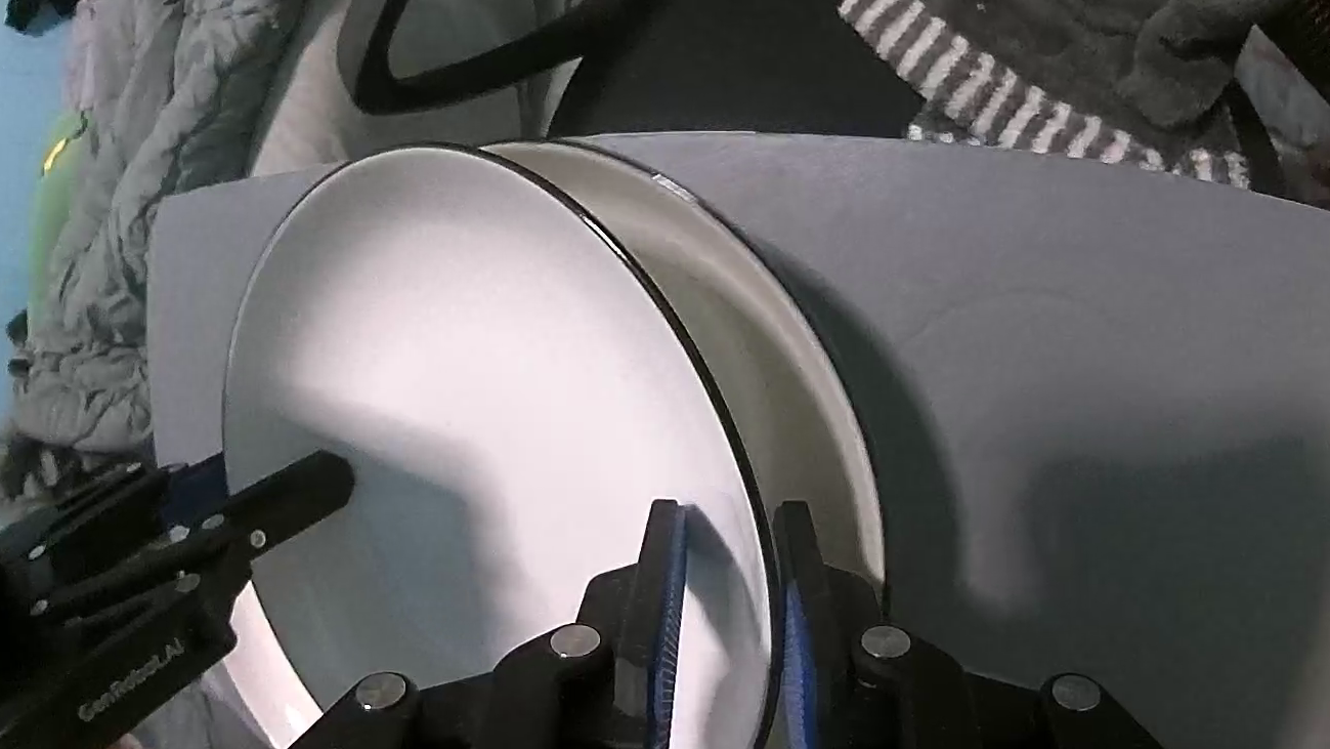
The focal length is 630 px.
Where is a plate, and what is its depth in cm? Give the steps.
Pixel: (767, 360)
Edge pixels: (578, 144), (883, 538)
Span in pixels = sqrt((883 - 578)^2 + (538 - 144)^2) = 498 px
Physical span: about 9.8 cm
Distance = focal length * physical span / span in pixels = 630 * 9.8 / 498 = 12.4 cm
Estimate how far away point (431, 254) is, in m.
0.125
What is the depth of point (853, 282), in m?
0.128
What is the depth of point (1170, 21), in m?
0.204
